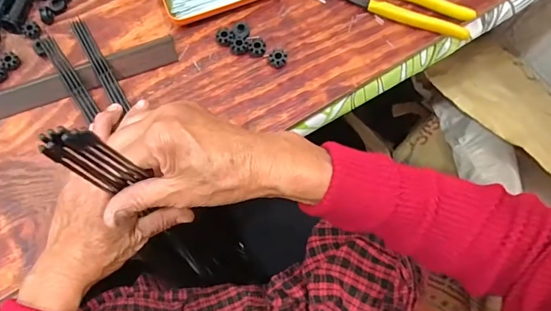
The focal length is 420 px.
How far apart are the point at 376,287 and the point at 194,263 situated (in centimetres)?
72.1

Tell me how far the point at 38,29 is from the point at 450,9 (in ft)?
1.51

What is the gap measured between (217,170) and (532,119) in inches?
24.15

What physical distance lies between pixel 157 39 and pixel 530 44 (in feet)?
2.42

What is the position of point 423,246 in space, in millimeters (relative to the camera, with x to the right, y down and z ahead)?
(101, 62, 311)

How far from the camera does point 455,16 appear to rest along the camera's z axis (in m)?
0.48

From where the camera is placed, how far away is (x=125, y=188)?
29.1 cm

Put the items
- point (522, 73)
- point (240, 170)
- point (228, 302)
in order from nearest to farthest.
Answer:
point (240, 170) < point (228, 302) < point (522, 73)

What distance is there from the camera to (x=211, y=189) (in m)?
0.29

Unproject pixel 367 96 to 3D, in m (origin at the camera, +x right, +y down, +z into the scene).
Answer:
(0.101, -0.066, 0.489)

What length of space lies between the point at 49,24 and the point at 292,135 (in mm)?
336

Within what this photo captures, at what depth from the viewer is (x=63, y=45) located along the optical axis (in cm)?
45.4

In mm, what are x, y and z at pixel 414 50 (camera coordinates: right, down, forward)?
(147, -113, 471)

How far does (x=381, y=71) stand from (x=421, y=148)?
546mm

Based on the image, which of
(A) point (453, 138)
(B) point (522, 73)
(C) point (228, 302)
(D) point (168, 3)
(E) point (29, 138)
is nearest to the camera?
(E) point (29, 138)

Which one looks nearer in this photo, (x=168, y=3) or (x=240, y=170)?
(x=240, y=170)

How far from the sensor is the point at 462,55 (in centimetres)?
78.4

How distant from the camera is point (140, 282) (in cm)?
61.1

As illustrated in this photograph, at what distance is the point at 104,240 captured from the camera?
0.35 metres

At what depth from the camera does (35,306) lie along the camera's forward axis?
1.046 ft

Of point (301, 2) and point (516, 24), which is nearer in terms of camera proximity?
point (301, 2)

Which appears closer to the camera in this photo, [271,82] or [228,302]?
[271,82]

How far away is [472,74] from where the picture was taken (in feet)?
2.48
